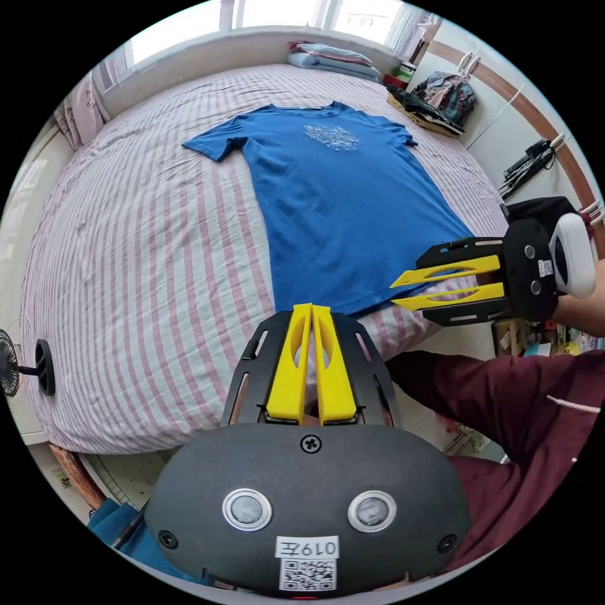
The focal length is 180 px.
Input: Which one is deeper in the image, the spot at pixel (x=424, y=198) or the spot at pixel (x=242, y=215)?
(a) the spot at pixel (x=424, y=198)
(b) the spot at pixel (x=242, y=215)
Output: (a)
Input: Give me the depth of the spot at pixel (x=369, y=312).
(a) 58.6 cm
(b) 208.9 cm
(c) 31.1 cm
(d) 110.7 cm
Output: (c)
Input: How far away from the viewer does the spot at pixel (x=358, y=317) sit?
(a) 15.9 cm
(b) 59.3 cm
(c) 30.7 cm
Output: (c)
